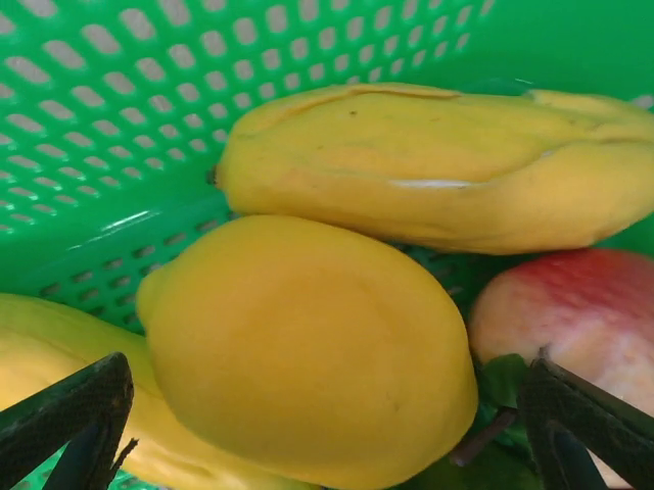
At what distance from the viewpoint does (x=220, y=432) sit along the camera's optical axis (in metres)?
0.085

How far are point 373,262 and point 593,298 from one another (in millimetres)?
55

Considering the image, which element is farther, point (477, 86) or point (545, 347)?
point (477, 86)

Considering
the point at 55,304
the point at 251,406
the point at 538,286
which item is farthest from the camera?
the point at 55,304

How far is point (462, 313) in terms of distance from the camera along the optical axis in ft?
0.462

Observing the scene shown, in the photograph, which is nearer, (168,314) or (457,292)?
(168,314)

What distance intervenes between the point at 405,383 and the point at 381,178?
4.6cm

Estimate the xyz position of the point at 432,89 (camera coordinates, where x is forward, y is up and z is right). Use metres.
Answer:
(0.107, 0.041, 0.029)

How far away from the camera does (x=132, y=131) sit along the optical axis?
10.4cm

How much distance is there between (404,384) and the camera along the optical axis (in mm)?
87

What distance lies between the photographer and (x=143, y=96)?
0.094 metres

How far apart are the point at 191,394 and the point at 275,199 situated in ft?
0.158

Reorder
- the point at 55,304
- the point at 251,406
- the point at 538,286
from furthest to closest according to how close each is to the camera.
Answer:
the point at 55,304, the point at 538,286, the point at 251,406

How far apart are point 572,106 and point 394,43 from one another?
0.166ft

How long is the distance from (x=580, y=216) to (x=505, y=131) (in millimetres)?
27

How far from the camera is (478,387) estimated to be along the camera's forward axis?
10.9cm

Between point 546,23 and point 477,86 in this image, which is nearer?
point 546,23

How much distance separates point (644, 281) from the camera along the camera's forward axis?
0.331 ft

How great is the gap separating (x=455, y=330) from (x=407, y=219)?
0.029m

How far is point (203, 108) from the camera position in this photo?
105 mm

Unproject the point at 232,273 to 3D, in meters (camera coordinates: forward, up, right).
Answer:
(0.088, -0.007, -0.020)

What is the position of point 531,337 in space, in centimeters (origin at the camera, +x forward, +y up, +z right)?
(9.9, -2.3, 5.1)

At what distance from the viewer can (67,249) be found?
0.455ft
